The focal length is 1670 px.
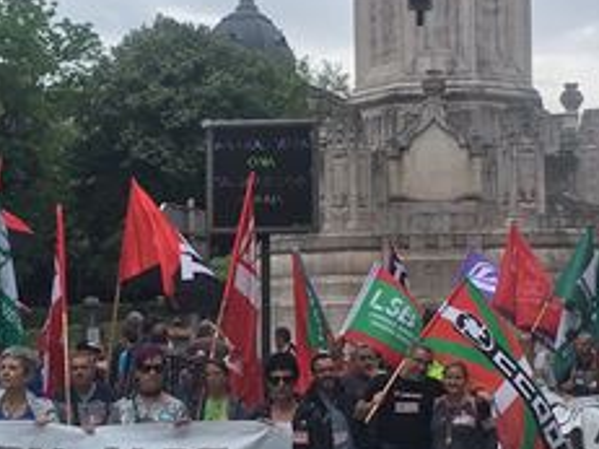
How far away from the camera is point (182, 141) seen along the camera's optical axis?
69623mm

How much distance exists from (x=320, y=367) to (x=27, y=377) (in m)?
2.40

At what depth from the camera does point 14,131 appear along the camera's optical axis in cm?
6664

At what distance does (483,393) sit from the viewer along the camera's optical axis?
42.2 ft

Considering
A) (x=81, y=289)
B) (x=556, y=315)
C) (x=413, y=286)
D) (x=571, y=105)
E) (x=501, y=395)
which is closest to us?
(x=501, y=395)

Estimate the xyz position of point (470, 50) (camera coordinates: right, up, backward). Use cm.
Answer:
(417, 425, -4140)

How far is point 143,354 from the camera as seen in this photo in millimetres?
9662

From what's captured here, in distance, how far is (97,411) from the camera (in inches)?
413

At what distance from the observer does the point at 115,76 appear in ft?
232

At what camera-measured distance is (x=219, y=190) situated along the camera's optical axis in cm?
2012

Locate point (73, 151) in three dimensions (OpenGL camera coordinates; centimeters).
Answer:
(-958, 309, -7055)

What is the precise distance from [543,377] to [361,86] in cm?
2272

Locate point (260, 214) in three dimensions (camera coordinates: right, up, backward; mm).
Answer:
(-465, 124, -19937)

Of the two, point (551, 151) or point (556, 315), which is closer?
point (556, 315)

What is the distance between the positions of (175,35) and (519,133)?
111 ft

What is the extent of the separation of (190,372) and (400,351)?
134 inches

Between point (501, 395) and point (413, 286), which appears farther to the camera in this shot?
point (413, 286)

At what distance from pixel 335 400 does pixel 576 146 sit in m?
33.4

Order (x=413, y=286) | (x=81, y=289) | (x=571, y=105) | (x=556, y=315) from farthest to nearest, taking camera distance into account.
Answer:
(x=81, y=289) → (x=571, y=105) → (x=413, y=286) → (x=556, y=315)

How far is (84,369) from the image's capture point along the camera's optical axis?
34.8 feet

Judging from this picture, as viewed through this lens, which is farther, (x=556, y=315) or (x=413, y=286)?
(x=413, y=286)

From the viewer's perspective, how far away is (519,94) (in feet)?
137

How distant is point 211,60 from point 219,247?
155 ft
